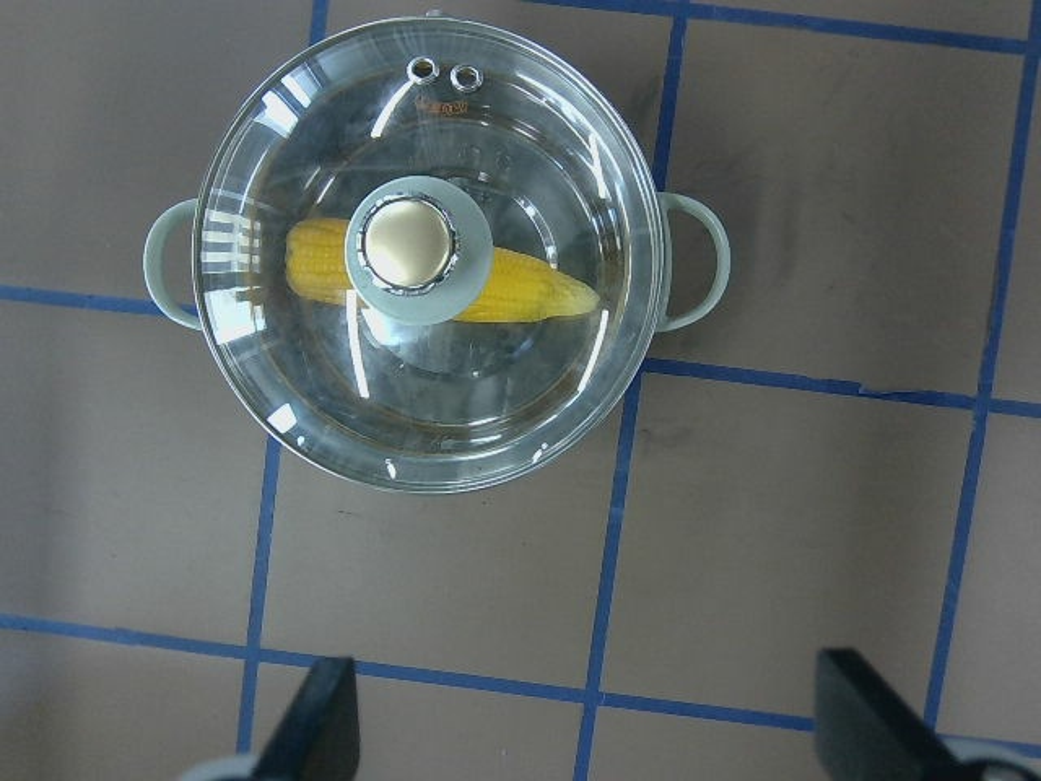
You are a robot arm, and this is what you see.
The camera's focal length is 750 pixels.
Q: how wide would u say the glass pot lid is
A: Around 0.238 m
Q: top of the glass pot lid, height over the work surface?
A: Around 0.193 m
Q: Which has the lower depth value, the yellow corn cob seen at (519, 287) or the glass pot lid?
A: The glass pot lid
